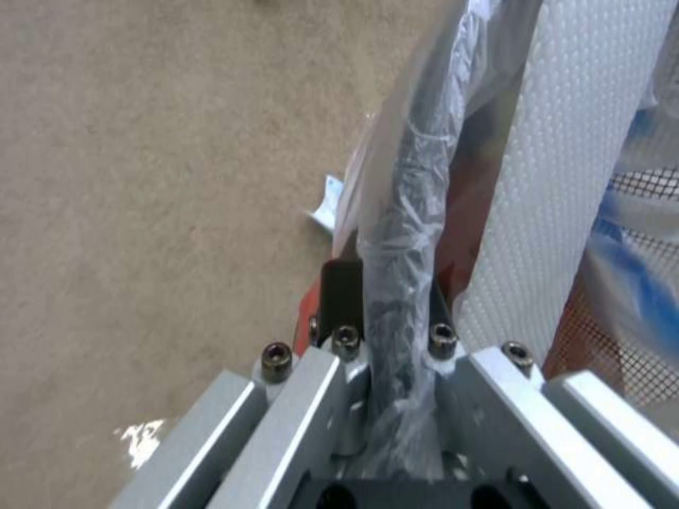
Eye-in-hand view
Give me the depth of pixel (639,388). Answer in cm. -> 18.5
Give me the depth of pixel (33,475). Answer in cm. -> 33.5
Give me the depth of pixel (78,252). Answer in cm. -> 41.2
